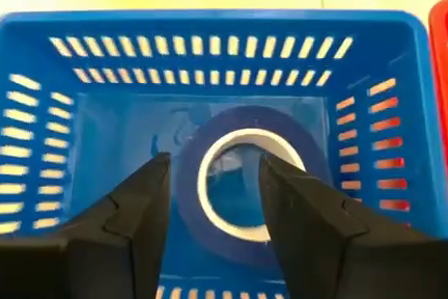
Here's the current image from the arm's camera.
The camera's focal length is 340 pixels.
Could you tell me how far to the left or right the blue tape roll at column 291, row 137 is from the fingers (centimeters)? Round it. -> Just about 4 centimeters right.
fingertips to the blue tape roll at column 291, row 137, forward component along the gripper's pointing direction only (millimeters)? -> It's 44 millimeters.
